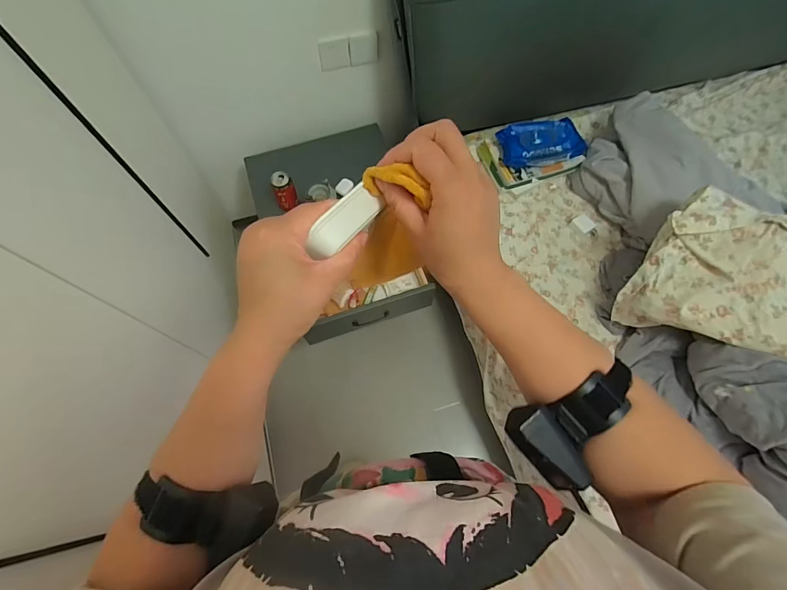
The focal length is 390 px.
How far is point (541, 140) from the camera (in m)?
1.135
